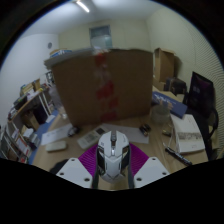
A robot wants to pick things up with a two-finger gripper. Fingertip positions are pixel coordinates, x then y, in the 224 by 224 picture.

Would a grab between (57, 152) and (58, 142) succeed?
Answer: Yes

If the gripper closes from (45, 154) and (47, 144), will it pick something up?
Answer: No

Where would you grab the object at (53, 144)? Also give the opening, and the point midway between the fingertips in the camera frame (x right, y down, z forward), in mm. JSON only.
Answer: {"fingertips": [[54, 141], [58, 154]], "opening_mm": 88, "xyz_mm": [-251, 160, 308]}

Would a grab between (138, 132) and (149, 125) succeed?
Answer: Yes

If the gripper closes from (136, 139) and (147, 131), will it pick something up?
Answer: No

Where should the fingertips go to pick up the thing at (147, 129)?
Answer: [[138, 133], [151, 125]]

